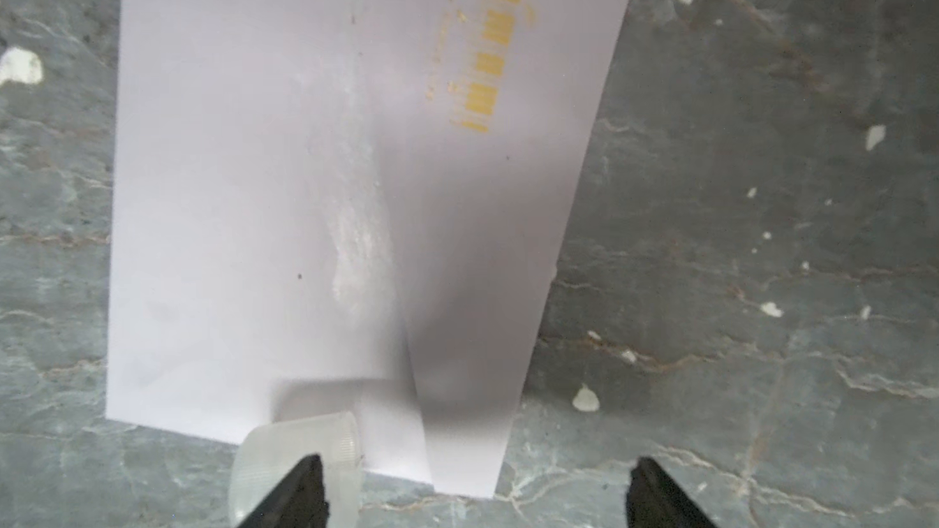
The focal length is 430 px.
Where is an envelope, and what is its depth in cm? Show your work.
Location: (266, 147)
Edge pixels: (115, 154), (579, 173)
Apparent size = √((579 - 115)² + (173 - 154)²) = 464 px
Real size ≈ 11.1 cm
Depth = focal length · real size / apparent size = 430 · 11.1 / 464 = 10.3 cm
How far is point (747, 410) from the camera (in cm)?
12.3
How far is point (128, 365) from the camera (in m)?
0.114
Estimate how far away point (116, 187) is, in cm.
10.4
